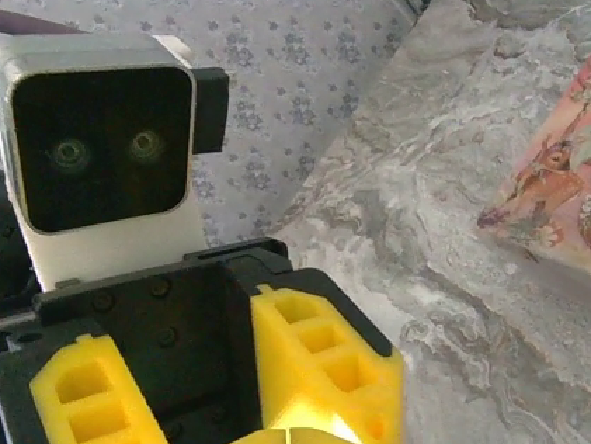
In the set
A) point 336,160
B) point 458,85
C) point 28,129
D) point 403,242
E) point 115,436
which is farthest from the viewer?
point 336,160

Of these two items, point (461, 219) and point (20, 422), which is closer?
point (20, 422)

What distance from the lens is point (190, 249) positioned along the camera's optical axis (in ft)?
0.558

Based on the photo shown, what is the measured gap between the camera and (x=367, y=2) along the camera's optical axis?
2.680ft

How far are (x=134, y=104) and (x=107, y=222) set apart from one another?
36 millimetres

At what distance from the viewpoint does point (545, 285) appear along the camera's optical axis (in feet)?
1.391

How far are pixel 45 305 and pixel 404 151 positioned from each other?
547 mm

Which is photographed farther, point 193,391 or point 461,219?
point 461,219

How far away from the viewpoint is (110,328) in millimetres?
146

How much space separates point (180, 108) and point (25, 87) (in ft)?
0.119

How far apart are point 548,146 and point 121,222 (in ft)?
1.063

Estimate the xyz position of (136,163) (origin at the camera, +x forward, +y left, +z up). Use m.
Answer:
(0.144, 0.042, 0.015)

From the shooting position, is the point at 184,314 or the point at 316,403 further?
the point at 184,314

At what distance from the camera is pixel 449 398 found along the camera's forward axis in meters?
0.427

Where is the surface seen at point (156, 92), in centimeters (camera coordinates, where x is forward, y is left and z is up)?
(13.5, 3.4, 3.2)

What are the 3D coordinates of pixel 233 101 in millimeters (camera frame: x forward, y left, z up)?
(757, 85, 164)

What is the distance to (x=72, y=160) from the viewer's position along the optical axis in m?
0.135

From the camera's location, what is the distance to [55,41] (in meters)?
0.131

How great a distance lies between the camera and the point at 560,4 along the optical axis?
1.935 feet

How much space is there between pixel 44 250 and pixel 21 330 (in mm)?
22

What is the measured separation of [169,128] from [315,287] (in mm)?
58

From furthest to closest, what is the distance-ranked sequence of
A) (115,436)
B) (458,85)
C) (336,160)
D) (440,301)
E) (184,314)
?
(336,160) → (458,85) → (440,301) → (184,314) → (115,436)

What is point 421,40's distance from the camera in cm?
74.5
